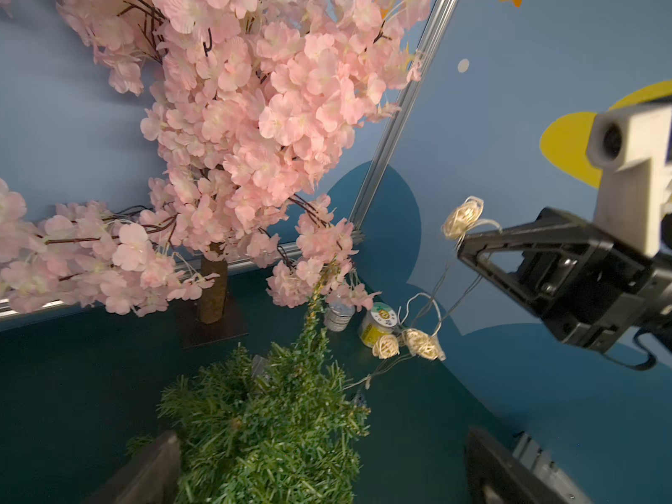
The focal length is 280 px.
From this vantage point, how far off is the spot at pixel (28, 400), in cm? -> 40.2 centimetres
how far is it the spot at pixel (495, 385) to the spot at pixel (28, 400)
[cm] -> 96.9 centimetres
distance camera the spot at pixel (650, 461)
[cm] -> 55.8 centimetres
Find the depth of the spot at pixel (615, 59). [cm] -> 53.1 centimetres
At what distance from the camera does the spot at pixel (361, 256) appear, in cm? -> 99.7 centimetres
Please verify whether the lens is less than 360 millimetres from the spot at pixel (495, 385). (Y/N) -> N
